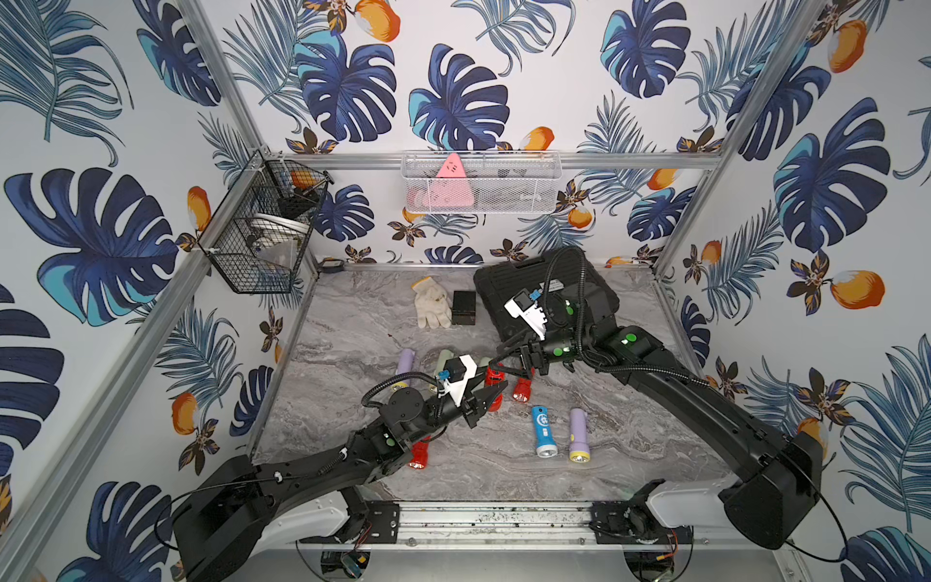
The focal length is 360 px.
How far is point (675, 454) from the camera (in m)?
0.86
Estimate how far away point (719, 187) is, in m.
0.99
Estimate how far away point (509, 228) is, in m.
1.16
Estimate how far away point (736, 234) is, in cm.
91.3
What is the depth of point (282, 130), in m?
0.91
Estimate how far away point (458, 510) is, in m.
0.79
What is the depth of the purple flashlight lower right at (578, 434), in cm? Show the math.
Real span ≈ 13.2 cm
Edge pixels: (578, 406), (578, 463)
Span in the image = 463 - 406 = 57 px
Distance = focal length × real span / span in the image = 360 × 13.2 / 57 = 83.4 cm
